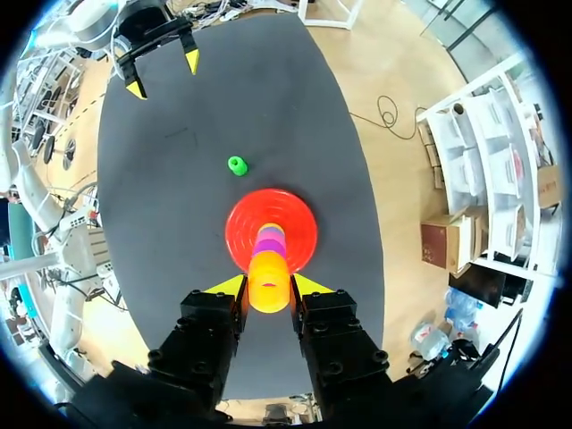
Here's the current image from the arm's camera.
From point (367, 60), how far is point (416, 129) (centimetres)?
Around 66.6 centimetres

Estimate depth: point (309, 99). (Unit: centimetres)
Around 34.8 centimetres

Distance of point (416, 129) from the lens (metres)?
Around 1.033 metres

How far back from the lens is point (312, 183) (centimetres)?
Around 35.5 centimetres

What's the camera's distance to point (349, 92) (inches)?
Around 40.5 inches

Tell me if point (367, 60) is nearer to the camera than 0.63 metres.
No

